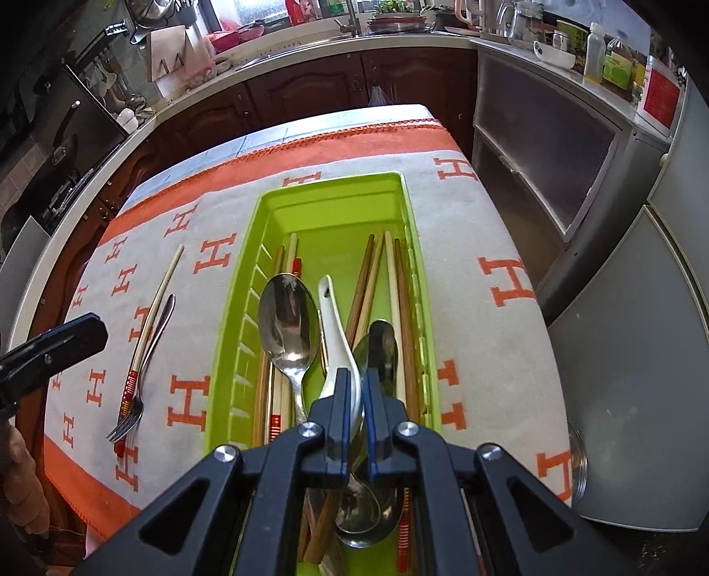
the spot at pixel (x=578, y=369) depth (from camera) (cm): 45.5
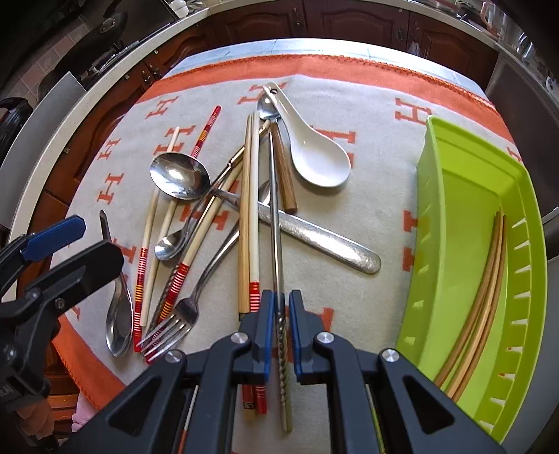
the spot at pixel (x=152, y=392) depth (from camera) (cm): 4.9
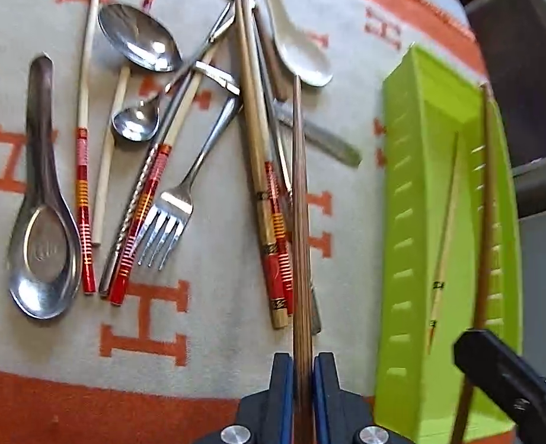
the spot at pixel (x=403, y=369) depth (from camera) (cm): 18.2
